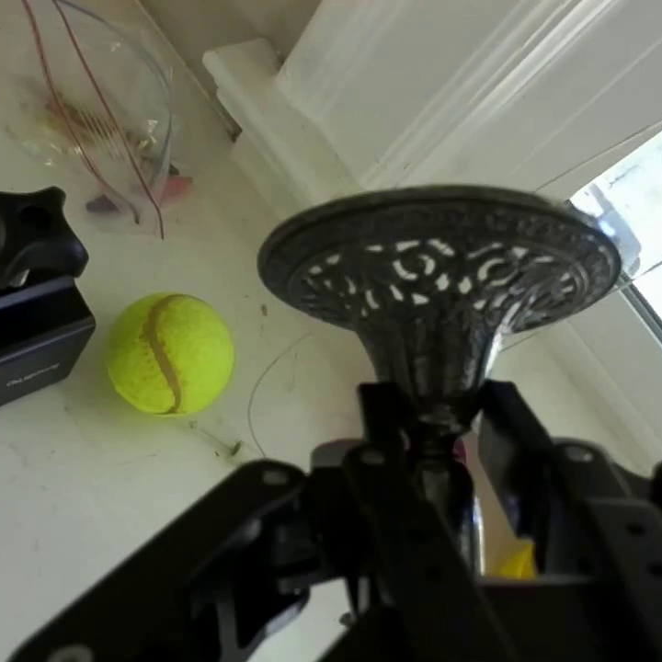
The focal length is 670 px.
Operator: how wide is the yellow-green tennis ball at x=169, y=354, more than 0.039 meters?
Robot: yep
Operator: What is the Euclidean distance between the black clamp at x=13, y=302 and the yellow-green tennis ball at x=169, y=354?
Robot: 0.074 meters
